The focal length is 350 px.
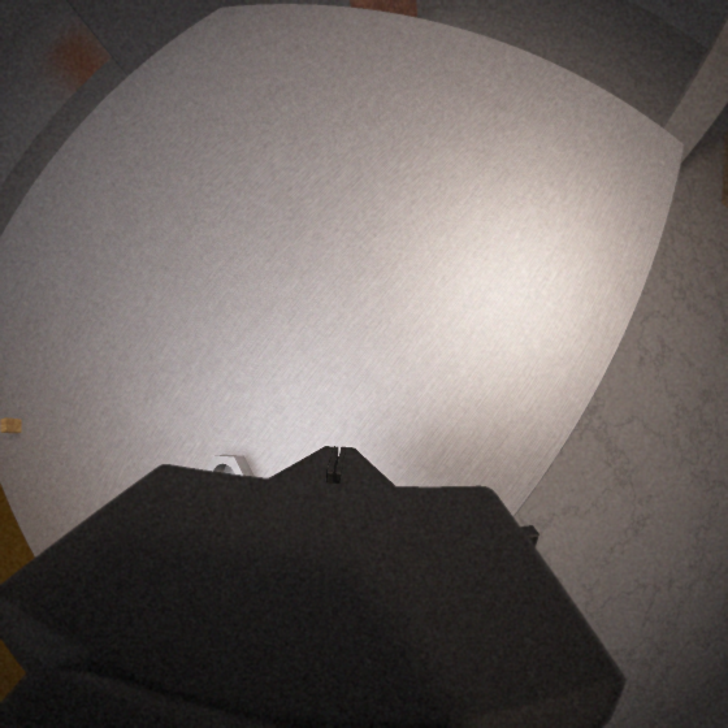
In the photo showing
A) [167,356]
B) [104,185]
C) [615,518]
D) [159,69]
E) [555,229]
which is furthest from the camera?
[615,518]

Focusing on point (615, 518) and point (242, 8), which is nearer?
point (242, 8)

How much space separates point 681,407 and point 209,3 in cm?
288.5

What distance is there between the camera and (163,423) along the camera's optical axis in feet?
0.890

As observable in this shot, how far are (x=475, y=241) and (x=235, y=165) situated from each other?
26.1 centimetres

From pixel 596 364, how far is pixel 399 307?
0.530 ft

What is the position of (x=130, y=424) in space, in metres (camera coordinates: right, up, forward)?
(-0.222, -0.057, 0.277)

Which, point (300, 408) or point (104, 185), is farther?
point (104, 185)

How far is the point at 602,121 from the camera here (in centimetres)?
26.8

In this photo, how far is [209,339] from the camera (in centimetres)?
27.8

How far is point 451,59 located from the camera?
1.025ft

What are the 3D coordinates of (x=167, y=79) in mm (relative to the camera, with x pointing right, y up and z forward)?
(-352, 508, 404)

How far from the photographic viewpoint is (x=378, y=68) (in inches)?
12.68

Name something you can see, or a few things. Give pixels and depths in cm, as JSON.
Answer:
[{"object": "block", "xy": [11, 425], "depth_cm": 29.0}]

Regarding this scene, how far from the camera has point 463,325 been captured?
0.819ft

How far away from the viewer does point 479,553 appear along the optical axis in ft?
0.160

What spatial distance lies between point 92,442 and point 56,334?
0.539ft

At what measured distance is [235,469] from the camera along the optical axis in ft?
0.776
